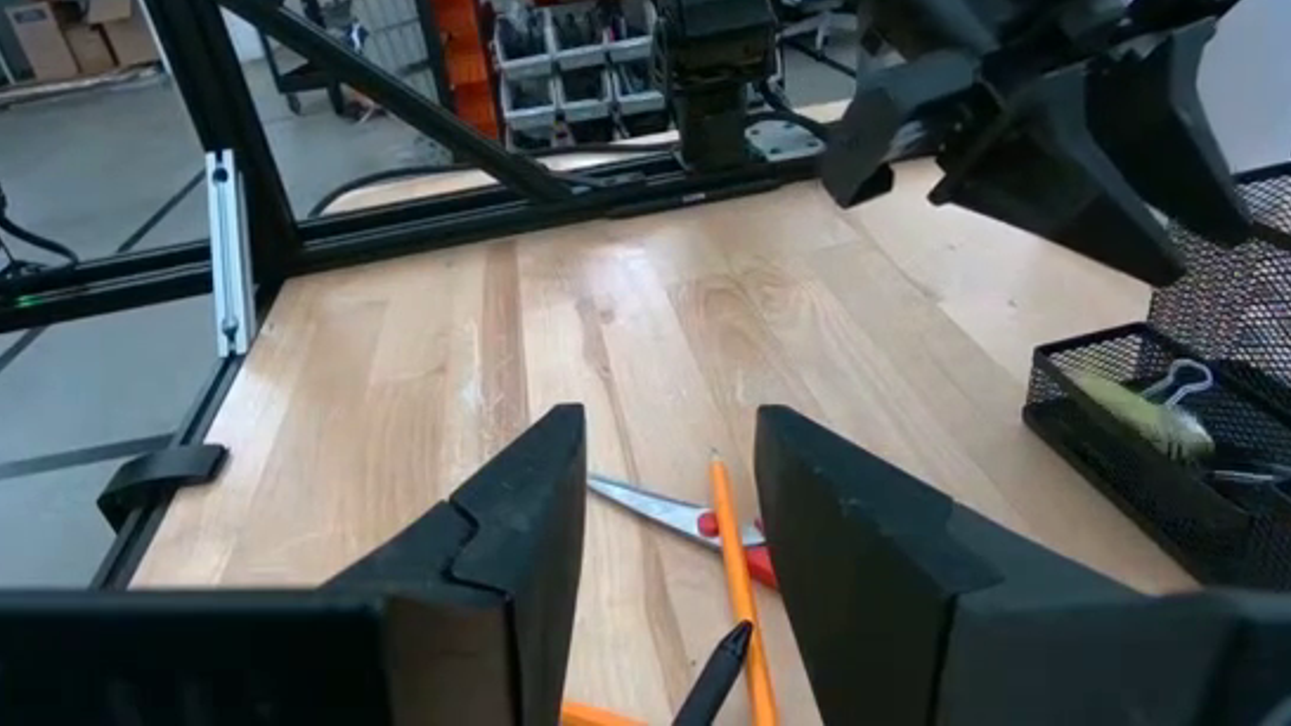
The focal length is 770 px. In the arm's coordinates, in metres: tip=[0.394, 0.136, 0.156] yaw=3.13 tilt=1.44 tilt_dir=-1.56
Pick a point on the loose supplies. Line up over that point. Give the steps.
Loose supplies: pixel (667, 509)
Going straight down, the gripper lands: below the picture
Gap right in the picture: about -0.009 m
Gap up in the picture: about 0.154 m
Picture right, in the arm's axes = (cos(yaw), sin(yaw)) = (cos(3.13), sin(3.13)) = (-1.000, 0.012)
Picture up, in the arm's axes = (-sin(yaw), cos(yaw)) = (-0.012, -1.000)
Move = gap right * picture right + gap up * picture up = -0.009 * (-1.000, 0.012) + 0.154 * (-0.012, -1.000) = (0.007, -0.154) m
New position = tip + move = (0.394, 0.136) + (0.007, -0.154) = (0.401, -0.018) m
Length of the move = sqrt(0.007^2 + (-0.154)^2) = 0.154 m
Lined up before the move (within 0.02 m)? 0.154 >= 0.02, so no
